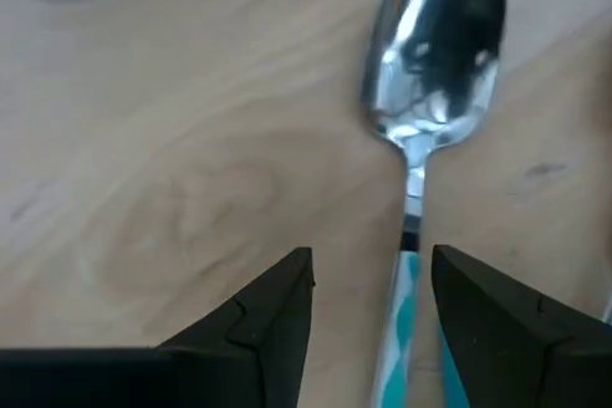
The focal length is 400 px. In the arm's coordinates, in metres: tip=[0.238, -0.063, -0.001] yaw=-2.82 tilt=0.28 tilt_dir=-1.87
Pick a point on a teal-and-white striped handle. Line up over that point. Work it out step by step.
Teal-and-white striped handle: at (401, 321)
Spot straight below the gripper: (360, 248)
Offset right in the image ≈ 0.010 m
Offset up in the image ≈ -0.020 m
Image right, in the arm's axes = (cos(yaw), sin(yaw)) = (cos(-2.82), sin(-2.82)) = (-0.949, -0.316)
Image up, in the arm's axes = (-sin(yaw), cos(yaw)) = (0.316, -0.949)
Move = offset right * image right + offset up * image up = 0.010 * (-0.949, -0.316) + (-0.020) * (0.316, -0.949) = (-0.016, 0.016) m
Goal = tip + move = (0.238, -0.063) + (-0.016, 0.016) = (0.222, -0.047) m
Length of the move = sqrt((-0.016)^2 + 0.016^2) = 0.023 m
Lined up before the move (within 0.02 m)? 0.023 >= 0.02, so no
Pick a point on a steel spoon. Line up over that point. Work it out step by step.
Steel spoon: at (435, 46)
Spot straight below the gripper: (360, 248)
Offset right in the image ≈ 0.018 m
Offset up in the image ≈ 0.056 m
Image right, in the arm's axes = (cos(yaw), sin(yaw)) = (cos(-2.82), sin(-2.82)) = (-0.949, -0.316)
Image up, in the arm's axes = (-sin(yaw), cos(yaw)) = (0.316, -0.949)
Move = offset right * image right + offset up * image up = 0.018 * (-0.949, -0.316) + 0.056 * (0.316, -0.949) = (0.001, -0.059) m
Goal = tip + move = (0.238, -0.063) + (0.001, -0.059) = (0.239, -0.122) m
Length of the move = sqrt(0.001^2 + (-0.059)^2) = 0.059 m
Lined up before the move (within 0.02 m)? 0.059 >= 0.02, so no
